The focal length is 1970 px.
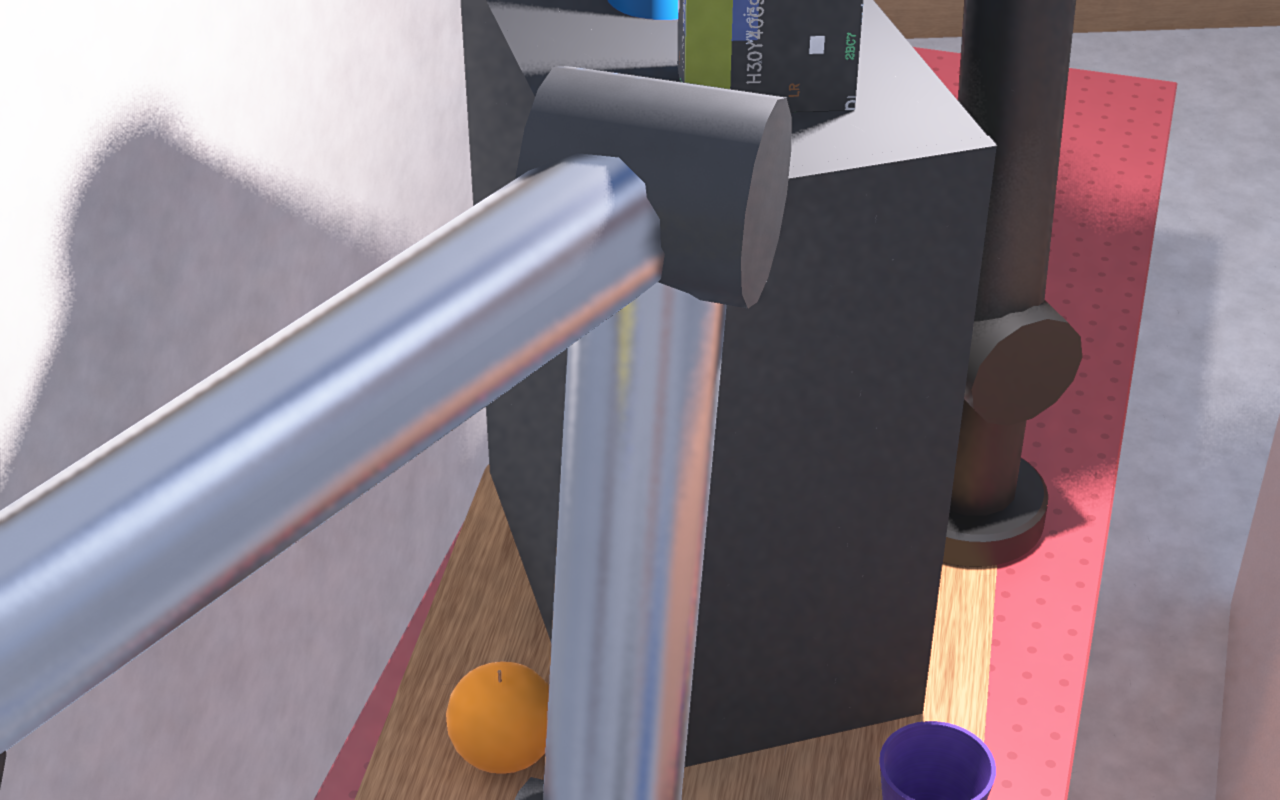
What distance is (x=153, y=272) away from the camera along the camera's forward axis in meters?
1.690

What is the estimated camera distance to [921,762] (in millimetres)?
1353

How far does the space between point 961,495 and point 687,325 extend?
0.627 metres

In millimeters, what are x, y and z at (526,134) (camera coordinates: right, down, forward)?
(-56, -131, 971)

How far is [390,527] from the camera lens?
239.6 centimetres

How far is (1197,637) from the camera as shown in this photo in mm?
2608

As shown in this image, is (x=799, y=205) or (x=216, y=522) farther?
(x=799, y=205)

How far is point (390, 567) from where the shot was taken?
242.2 centimetres

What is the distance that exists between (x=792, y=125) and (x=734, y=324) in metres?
0.124

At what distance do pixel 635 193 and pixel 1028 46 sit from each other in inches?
18.48

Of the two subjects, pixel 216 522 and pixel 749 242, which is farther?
pixel 749 242

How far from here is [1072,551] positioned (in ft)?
5.265

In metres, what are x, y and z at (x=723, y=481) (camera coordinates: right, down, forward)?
(0.054, 0.052, 1.262)

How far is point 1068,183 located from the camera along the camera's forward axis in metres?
2.047

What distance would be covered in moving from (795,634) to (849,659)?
0.185 feet

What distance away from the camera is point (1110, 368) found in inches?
70.78

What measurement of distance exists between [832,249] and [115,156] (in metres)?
0.691

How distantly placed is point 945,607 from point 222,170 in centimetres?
75.8

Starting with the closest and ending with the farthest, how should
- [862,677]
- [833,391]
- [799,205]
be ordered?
[799,205]
[833,391]
[862,677]

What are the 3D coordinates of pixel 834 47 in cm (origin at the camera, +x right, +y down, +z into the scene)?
(11.5, -20.9, 116.6)

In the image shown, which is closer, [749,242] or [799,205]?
[749,242]

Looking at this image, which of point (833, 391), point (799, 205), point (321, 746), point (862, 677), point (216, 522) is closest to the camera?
point (216, 522)

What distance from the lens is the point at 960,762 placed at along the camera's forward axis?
52.87 inches
